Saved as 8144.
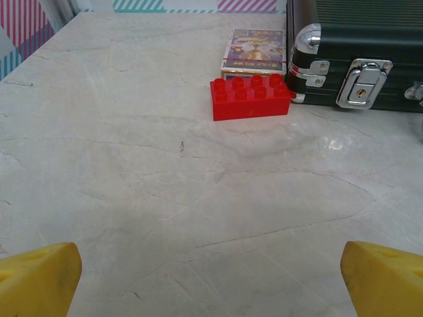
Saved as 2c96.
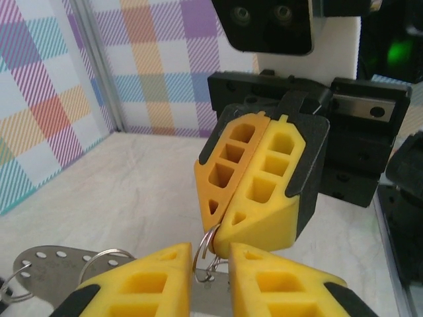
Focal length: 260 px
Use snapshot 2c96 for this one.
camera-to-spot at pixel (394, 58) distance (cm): 18.7
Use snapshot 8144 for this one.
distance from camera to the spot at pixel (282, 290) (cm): 13.5
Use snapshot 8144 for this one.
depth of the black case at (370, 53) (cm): 17.6
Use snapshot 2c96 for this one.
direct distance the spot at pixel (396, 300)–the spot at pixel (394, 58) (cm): 29.2
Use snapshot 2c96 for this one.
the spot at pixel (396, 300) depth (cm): 31.4
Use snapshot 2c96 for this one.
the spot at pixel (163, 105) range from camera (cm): 81.9
